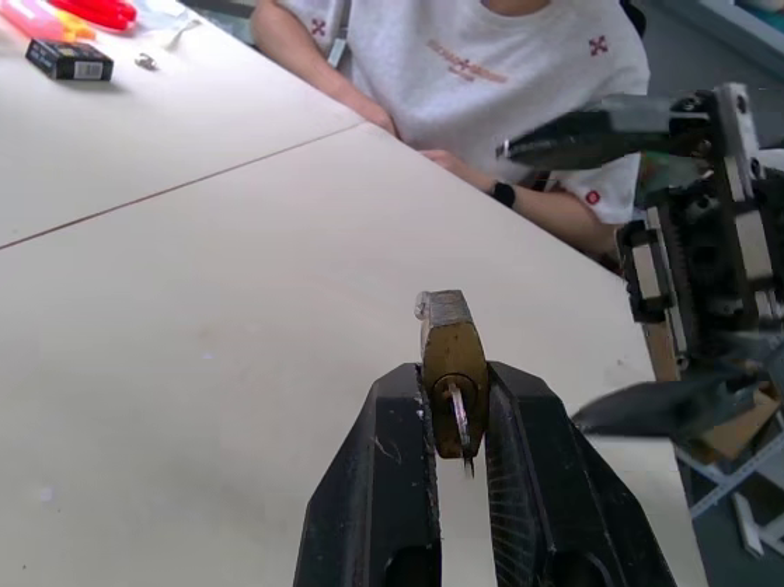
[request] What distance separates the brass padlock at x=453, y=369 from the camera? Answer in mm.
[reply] 95 mm
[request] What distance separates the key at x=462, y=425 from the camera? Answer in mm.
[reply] 90 mm
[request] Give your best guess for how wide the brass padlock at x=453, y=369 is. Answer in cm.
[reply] 1.1 cm
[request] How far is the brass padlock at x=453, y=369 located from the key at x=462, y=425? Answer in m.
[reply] 0.010 m
